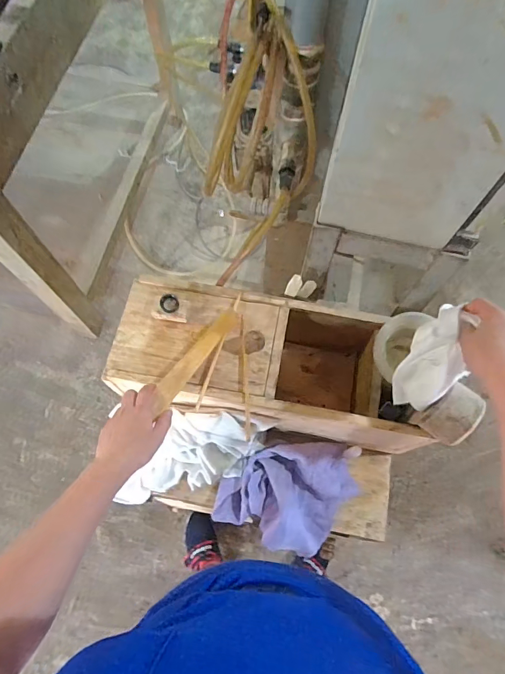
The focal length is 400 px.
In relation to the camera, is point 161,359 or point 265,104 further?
point 161,359

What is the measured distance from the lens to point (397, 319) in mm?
621

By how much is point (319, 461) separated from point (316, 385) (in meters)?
0.146

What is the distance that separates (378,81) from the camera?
34.8cm

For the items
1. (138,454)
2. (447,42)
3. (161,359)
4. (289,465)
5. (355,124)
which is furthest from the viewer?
(289,465)

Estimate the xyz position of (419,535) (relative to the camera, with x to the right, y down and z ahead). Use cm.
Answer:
(51.6, 61.0, 123.8)

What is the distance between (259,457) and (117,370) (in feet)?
0.953

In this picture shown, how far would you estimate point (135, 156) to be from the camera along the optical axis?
4.952ft

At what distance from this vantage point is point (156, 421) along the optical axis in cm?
55.3

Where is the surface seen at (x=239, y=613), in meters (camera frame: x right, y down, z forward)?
(-0.010, 0.215, 0.312)

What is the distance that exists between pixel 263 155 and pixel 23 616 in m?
0.735

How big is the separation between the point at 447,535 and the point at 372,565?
252 millimetres

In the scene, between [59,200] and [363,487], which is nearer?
[363,487]

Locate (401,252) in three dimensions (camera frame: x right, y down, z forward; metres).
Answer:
(0.208, -0.118, 0.560)

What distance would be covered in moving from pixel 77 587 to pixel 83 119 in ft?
5.756

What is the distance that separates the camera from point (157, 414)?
559mm

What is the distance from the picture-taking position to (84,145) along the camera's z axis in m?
1.749

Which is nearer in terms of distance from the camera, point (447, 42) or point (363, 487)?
point (447, 42)

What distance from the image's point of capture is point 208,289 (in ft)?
2.225

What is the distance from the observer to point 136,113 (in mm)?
1844

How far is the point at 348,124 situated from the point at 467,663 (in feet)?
4.603

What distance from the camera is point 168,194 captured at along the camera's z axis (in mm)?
1688

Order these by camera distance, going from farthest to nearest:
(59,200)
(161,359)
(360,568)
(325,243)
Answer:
(59,200), (360,568), (161,359), (325,243)
